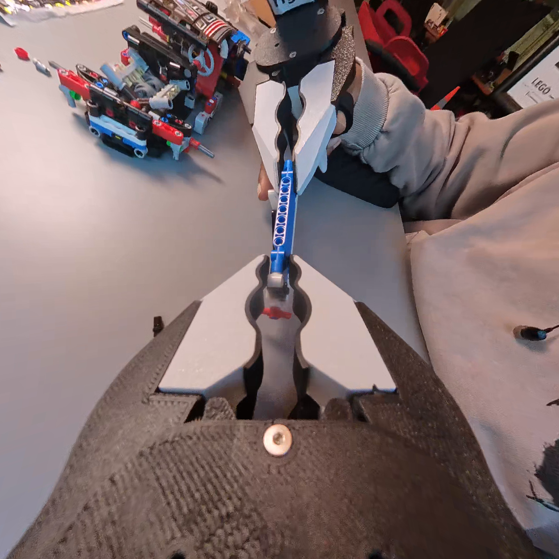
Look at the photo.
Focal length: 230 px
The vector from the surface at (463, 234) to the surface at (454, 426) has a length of 28.2 centimeters.
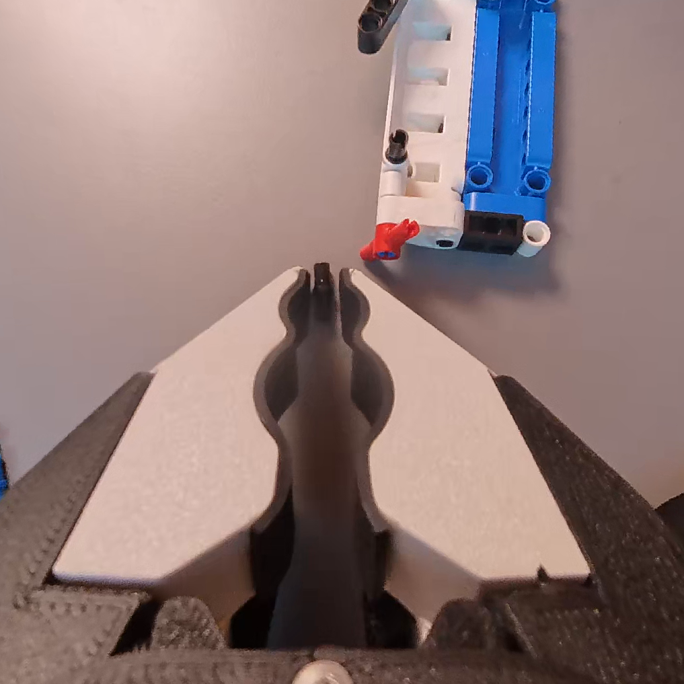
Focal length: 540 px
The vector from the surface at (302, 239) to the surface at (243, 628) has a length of 10.5 centimeters.
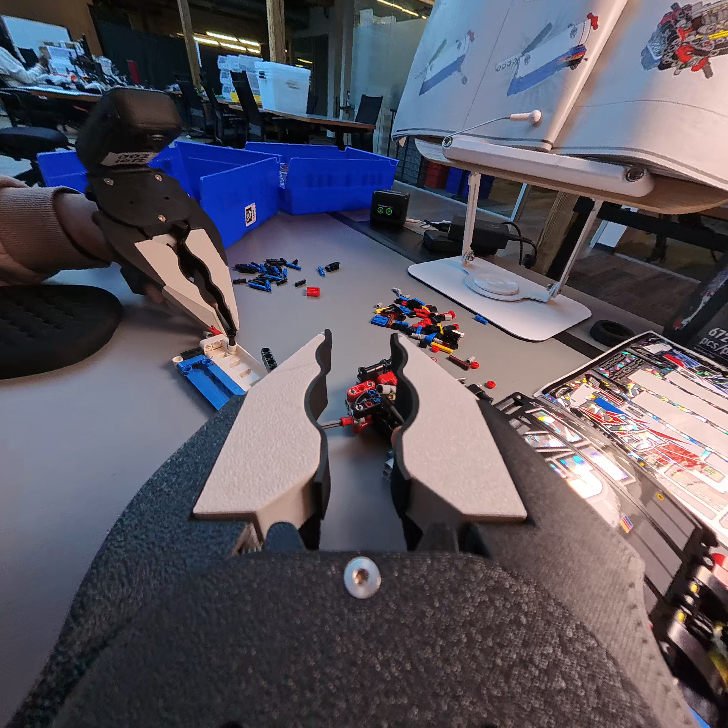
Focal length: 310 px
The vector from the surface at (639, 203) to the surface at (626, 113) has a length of 7.3 centimeters.
